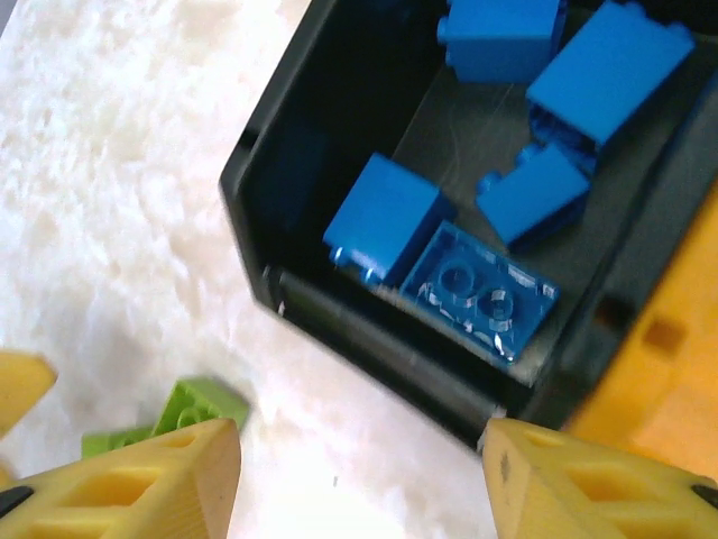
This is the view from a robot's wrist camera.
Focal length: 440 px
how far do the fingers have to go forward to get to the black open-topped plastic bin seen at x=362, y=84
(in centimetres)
11.0 cm
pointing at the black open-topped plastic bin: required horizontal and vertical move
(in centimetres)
right: 0.1 cm, up: 6.5 cm
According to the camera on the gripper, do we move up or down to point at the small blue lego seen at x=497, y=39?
up
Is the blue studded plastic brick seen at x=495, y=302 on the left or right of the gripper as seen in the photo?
right
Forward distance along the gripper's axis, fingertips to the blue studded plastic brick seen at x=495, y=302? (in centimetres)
6.6 cm
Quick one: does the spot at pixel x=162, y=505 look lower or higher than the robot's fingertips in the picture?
lower
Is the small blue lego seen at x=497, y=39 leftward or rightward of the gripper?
right
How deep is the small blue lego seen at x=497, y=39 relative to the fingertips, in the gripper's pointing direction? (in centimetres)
11.4 cm
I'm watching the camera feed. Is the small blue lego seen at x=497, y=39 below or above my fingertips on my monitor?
above
